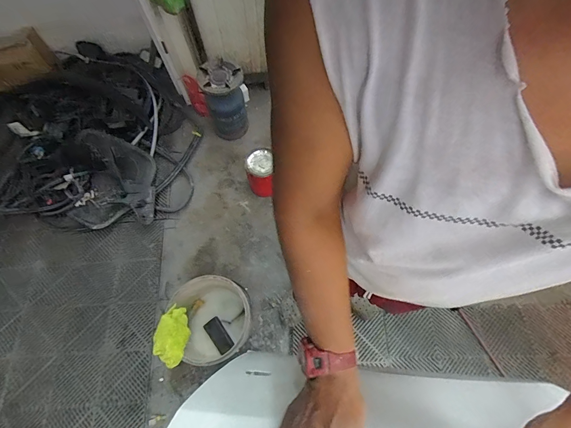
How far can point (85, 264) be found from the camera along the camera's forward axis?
1.494 meters

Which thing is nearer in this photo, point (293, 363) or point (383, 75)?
point (383, 75)

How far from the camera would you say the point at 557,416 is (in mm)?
359

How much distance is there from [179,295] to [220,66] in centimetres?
109.5

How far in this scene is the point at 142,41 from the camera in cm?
194.6

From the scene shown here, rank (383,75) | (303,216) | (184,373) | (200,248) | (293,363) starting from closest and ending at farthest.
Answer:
(383,75)
(303,216)
(293,363)
(184,373)
(200,248)

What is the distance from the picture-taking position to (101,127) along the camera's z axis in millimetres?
1648

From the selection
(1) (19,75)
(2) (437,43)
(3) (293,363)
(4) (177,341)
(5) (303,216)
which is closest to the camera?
(2) (437,43)

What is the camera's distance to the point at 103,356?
1.313 meters

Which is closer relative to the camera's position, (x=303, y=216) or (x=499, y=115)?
(x=499, y=115)

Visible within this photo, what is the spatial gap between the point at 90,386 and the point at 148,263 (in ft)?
1.761

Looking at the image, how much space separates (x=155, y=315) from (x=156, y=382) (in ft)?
0.872

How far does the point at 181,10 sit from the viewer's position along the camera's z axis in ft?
4.439

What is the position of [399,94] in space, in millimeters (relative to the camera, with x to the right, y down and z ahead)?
(72, -75, 196)

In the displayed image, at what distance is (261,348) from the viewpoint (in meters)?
1.320

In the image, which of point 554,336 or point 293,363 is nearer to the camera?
point 293,363

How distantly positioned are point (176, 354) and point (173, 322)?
11.1 cm

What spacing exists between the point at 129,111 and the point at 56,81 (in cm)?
40.8

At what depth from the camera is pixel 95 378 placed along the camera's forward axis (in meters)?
1.281

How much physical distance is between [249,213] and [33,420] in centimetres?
120.2

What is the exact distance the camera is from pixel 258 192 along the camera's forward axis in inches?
61.31

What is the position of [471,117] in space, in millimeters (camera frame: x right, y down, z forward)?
(113, -59, 187)

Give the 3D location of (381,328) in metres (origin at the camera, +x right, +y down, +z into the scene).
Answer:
(0.422, 0.504, 1.356)
